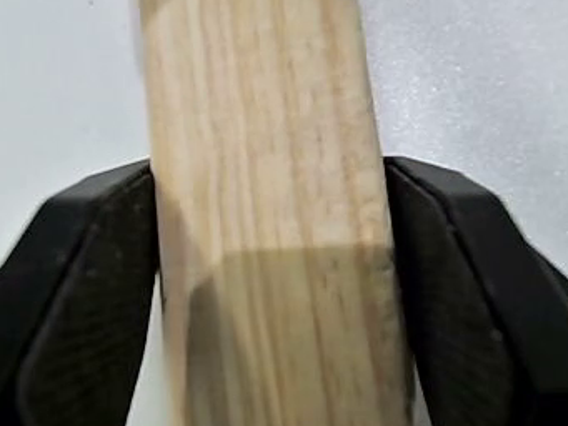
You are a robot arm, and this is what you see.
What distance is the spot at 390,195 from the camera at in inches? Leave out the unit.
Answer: 3.5
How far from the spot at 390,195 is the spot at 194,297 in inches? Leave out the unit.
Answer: 1.5
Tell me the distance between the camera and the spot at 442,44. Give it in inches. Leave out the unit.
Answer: 4.0
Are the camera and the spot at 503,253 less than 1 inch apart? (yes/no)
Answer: No.
